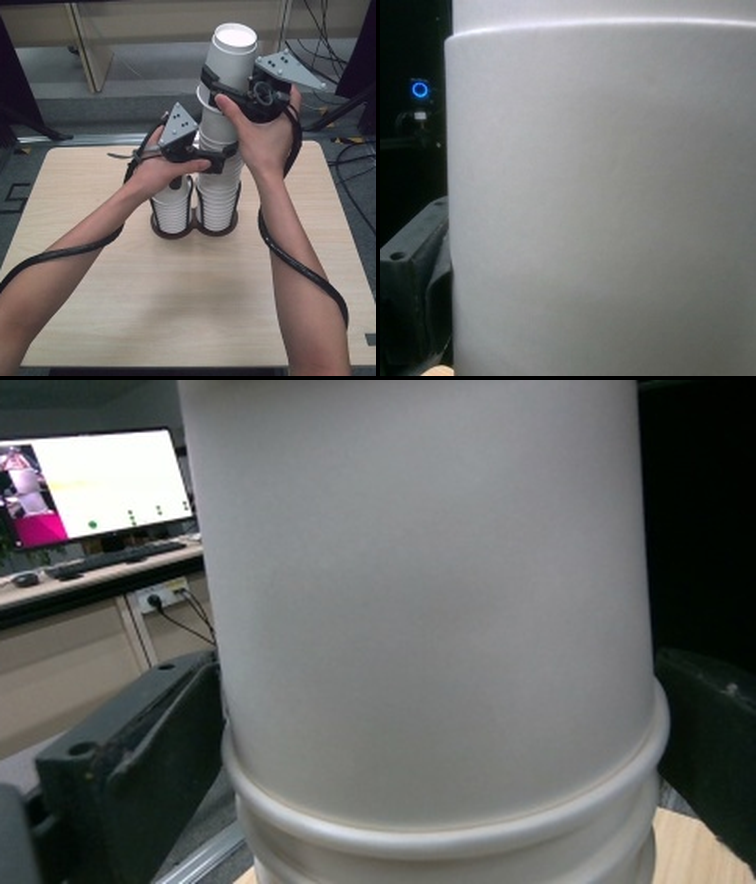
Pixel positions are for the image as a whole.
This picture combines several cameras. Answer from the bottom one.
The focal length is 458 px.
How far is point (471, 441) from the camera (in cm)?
4.8
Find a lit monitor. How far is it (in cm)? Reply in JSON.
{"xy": [80, 488], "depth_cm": 151.8}
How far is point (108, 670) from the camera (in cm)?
138.8
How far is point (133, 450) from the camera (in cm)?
157.2
